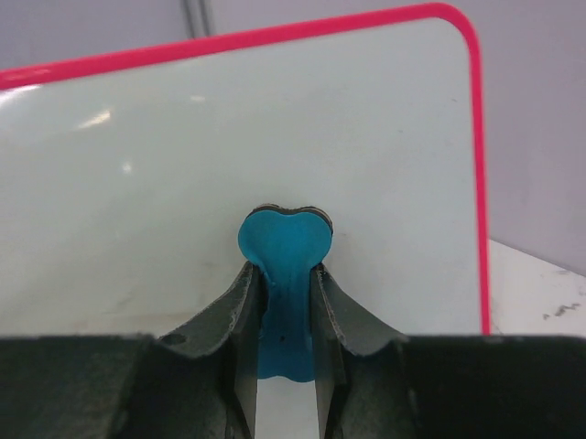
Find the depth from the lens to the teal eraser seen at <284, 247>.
13.0 centimeters

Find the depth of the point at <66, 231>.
14.7 centimeters

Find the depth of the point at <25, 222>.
14.1 centimeters

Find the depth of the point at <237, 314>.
9.1 centimeters

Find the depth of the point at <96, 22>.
38.7 centimeters

